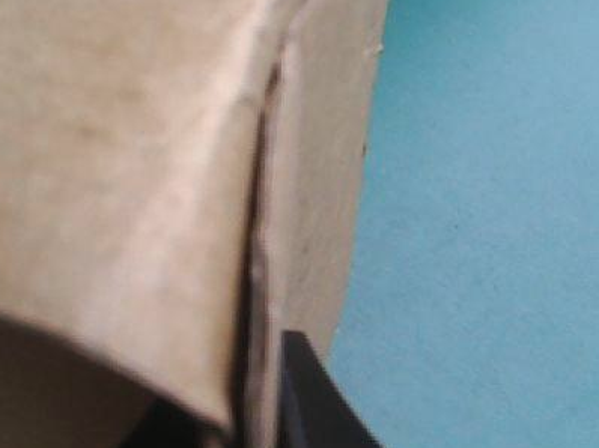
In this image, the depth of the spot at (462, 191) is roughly 35 cm.
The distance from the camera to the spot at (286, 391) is 10 cm.
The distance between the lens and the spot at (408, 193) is 34 cm.
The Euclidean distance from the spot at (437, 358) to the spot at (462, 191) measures 8 cm.
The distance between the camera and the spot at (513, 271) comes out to 34 cm.
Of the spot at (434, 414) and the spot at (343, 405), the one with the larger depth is the spot at (434, 414).
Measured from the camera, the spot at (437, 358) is 31 cm away.
